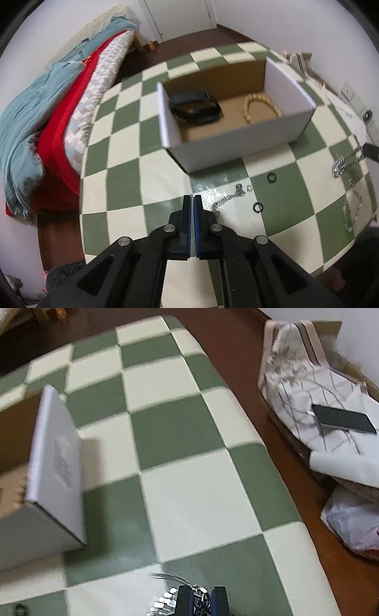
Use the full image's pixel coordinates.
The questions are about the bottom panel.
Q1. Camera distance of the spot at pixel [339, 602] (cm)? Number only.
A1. 50.4

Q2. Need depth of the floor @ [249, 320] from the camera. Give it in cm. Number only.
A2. 134.4

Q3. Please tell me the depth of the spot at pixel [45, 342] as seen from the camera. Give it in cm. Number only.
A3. 154.4

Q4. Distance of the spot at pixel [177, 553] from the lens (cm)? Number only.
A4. 18.6

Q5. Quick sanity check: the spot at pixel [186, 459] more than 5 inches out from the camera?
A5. Yep

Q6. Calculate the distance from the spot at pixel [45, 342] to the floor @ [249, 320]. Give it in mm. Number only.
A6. 1244

